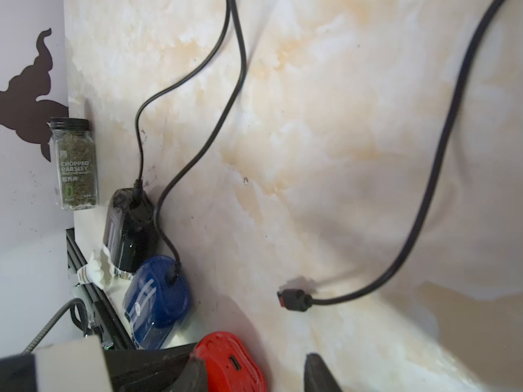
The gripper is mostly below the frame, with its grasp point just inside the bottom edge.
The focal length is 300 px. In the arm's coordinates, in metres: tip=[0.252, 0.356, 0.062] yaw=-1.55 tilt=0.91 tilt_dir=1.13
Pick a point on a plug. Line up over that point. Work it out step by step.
Plug: pixel (293, 299)
Spot straight below the gripper: (348, 322)
Gap right in the image ≈ -0.027 m
Gap up in the image ≈ 0.003 m
Image right, in the arm's axes = (cos(yaw), sin(yaw)) = (cos(-1.55), sin(-1.55)) = (0.021, -1.000)
Image up, in the arm's axes = (-sin(yaw), cos(yaw)) = (1.000, 0.021)
Move = gap right × image right + gap up × image up = -0.027 × (0.021, -1.000) + 0.003 × (1.000, 0.021) = (0.002, 0.027) m
Target = tip + move = (0.252, 0.356) + (0.002, 0.027) = (0.254, 0.383) m
Length of the move = √(0.002² + 0.027²) = 0.027 m
Lined up to begin with (within 0.02 m)? 0.027 ≥ 0.02, so no
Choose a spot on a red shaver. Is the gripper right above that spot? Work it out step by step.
Red shaver: pixel (235, 390)
Spot straight below the gripper: (348, 322)
Gap right in the image ≈ -0.050 m
Gap up in the image ≈ -0.048 m
Image right, in the arm's axes = (cos(yaw), sin(yaw)) = (cos(-1.55), sin(-1.55)) = (0.021, -1.000)
Image up, in the arm's axes = (-sin(yaw), cos(yaw)) = (1.000, 0.021)
Move = gap right × image right + gap up × image up = -0.050 × (0.021, -1.000) + (-0.048) × (1.000, 0.021) = (-0.049, 0.049) m
Target = tip + move = (0.252, 0.356) + (-0.049, 0.049) = (0.203, 0.405) m
Length of the move = √((-0.049)² + 0.049²) = 0.069 m
Lined up (within 0.02 m)? 0.069 ≥ 0.02, so no
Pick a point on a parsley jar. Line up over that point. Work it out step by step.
Parsley jar: pixel (73, 164)
Spot straight below the gripper: (348, 322)
Gap right in the image ≈ -0.358 m
Gap up in the image ≈ 0.065 m
Image right, in the arm's axes = (cos(yaw), sin(yaw)) = (cos(-1.55), sin(-1.55)) = (0.021, -1.000)
Image up, in the arm's axes = (-sin(yaw), cos(yaw)) = (1.000, 0.021)
Move = gap right × image right + gap up × image up = -0.358 × (0.021, -1.000) + 0.065 × (1.000, 0.021) = (0.057, 0.359) m
Target = tip + move = (0.252, 0.356) + (0.057, 0.359) = (0.309, 0.715) m
Length of the move = √(0.057² + 0.359²) = 0.363 m
Lined up to begin with (within 0.02 m)? 0.363 ≥ 0.02, so no
